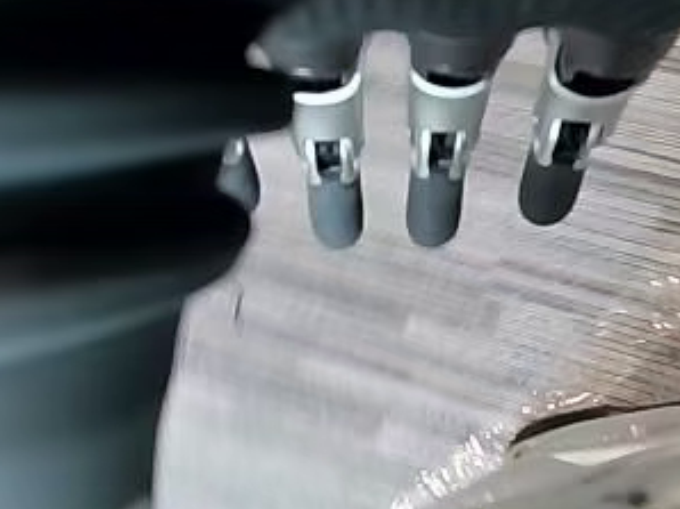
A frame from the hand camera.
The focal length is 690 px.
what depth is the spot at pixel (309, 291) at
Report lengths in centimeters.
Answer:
60.6 cm.
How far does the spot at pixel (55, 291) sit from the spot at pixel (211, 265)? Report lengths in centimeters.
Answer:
About 1.6 cm, straight-line.
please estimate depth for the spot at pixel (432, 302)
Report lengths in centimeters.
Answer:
It's 58.0 cm away.
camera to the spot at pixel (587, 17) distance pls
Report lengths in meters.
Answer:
Estimated at 0.090 m.
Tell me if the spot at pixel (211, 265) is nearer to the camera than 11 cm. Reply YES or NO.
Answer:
YES
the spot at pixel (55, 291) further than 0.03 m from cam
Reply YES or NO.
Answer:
YES
